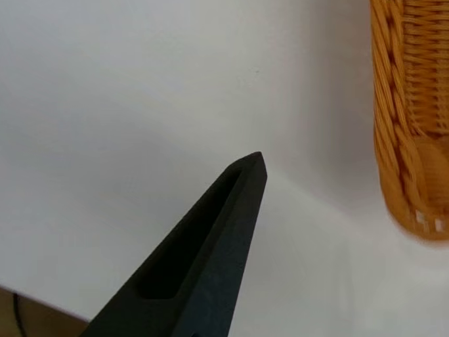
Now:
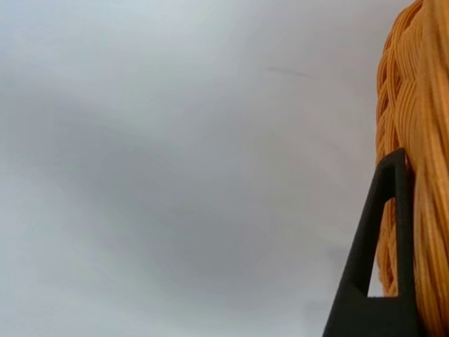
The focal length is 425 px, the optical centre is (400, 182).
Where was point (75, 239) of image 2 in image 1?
[287, 135]
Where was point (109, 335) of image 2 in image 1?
[296, 217]
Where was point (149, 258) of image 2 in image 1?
[331, 160]
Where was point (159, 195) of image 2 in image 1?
[345, 111]
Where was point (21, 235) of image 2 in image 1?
[256, 126]
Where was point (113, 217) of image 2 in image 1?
[313, 123]
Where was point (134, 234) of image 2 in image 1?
[324, 139]
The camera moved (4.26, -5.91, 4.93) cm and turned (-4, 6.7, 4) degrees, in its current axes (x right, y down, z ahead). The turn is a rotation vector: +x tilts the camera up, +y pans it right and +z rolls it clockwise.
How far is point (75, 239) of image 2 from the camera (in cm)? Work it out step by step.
In image 1: (287, 135)
Lens distortion: small
Corrected for the turn = (287, 135) rotated by (4, -6.7, -4) degrees = (226, 112)
Parallax in x = 226 − 75 = 151 px
Pixels from centre = 226 − 400 = -174 px
Depth = (focal length × move right − pixels from centre × move ahead) / parallax = (425 × 4.26 − (-174) × 4.93) / 151 = (1810.5 − (-857.82)) / 151 = 2668.32 / 151 = 17.7 cm
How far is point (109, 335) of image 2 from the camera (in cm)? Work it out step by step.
In image 1: (296, 217)
Lens distortion: small
Corrected for the turn = (296, 217) rotated by (4, -6.7, -4) degrees = (244, 197)
Parallax in y = 197 − 335 = -138 px
Pixels from centre = 197 − 182 = 15 px
Depth = (focal length × move down − pixels from centre × move ahead) / parallax = (425 × (-5.91) − 15 × 4.93) / (-138) = (-2511.75 − 73.95) / (-138) = -2585.7 / (-138) = 18.7 cm
